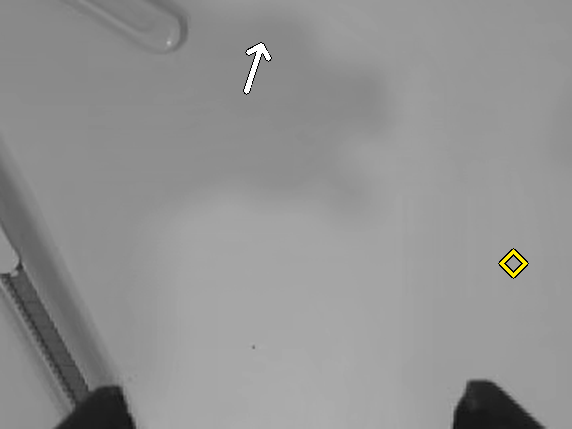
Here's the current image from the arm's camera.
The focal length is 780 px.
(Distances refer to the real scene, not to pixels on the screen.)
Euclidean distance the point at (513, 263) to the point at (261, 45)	122 millimeters
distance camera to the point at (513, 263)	290 millimeters
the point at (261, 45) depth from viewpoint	286 millimeters
